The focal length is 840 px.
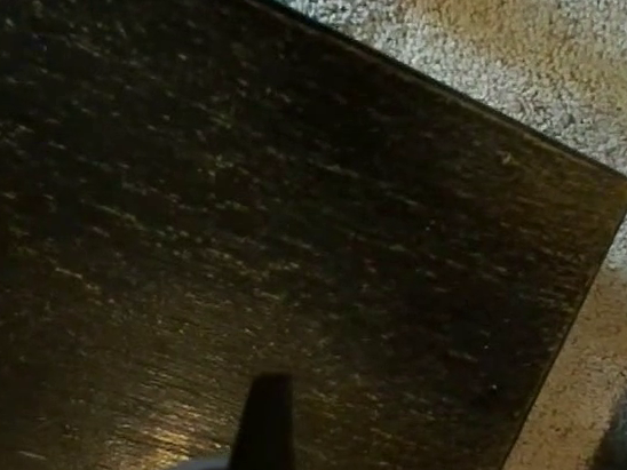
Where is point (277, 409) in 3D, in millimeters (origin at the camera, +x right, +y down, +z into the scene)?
(-6, 29, 139)

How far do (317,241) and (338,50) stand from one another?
0.07m

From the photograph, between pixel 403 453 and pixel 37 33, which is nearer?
pixel 37 33

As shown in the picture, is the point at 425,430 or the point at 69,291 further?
the point at 425,430

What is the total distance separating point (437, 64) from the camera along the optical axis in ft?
2.37

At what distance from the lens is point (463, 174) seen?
30.6cm

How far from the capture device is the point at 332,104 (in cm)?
29.3

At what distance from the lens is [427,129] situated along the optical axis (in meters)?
0.30

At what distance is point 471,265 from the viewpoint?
0.31 meters

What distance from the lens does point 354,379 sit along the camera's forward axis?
0.31 meters

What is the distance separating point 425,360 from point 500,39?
0.48 m

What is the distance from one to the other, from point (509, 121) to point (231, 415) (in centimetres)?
14.8

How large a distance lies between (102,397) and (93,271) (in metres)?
0.05

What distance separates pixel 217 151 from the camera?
11.39 inches

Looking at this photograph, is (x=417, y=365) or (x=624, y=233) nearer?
(x=417, y=365)

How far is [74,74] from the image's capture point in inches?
10.91

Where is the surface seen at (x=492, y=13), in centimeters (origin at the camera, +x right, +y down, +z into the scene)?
(15.2, -18.7, 71.9)

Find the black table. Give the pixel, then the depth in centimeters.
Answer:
(266, 262), 29.9 centimeters
